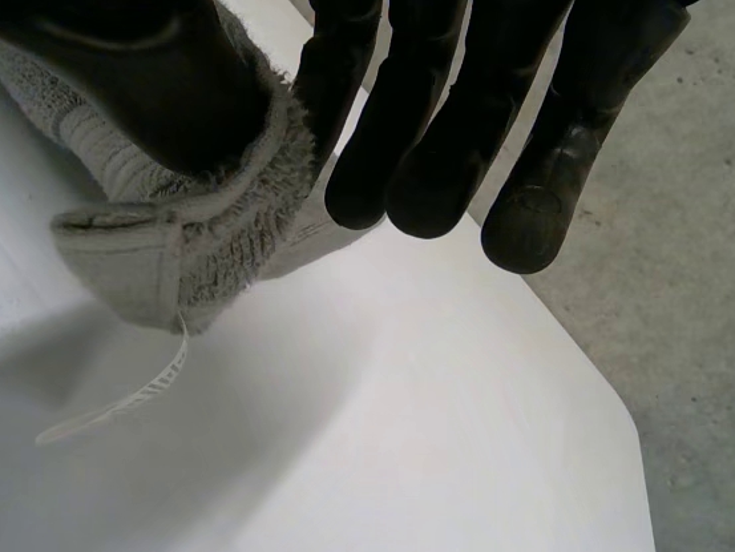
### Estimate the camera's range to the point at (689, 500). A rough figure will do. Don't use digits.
sixty-seven centimetres

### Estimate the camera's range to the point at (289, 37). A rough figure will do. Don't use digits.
fifty-nine centimetres

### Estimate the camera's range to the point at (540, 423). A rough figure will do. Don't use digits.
forty-two centimetres

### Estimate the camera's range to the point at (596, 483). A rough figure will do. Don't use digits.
forty-four centimetres

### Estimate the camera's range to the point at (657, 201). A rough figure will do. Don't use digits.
fifty-nine centimetres

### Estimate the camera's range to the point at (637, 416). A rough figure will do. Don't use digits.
sixty-six centimetres

